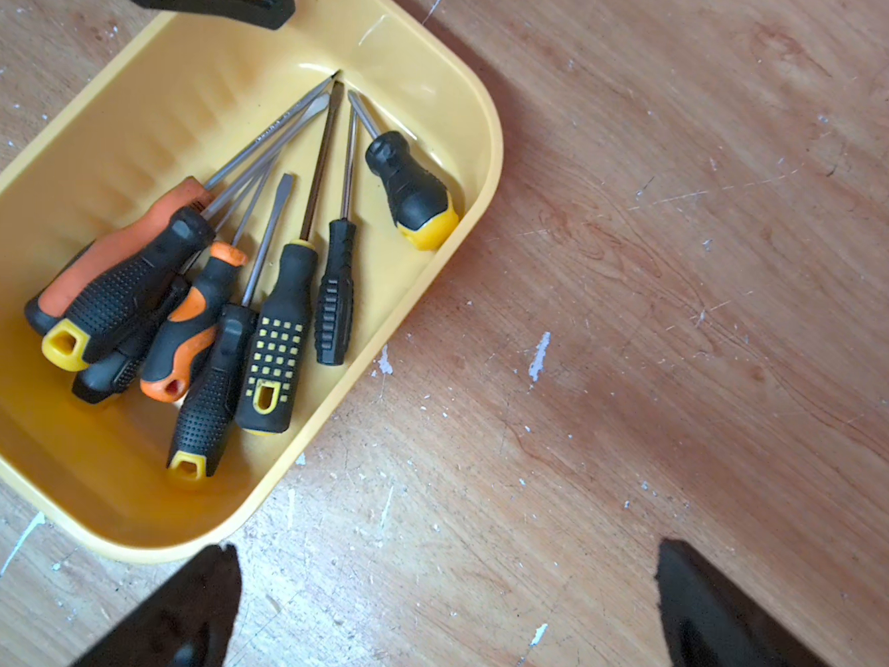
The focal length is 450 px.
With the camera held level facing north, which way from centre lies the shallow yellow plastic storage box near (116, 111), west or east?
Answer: west
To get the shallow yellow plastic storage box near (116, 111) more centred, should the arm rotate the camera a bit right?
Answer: no
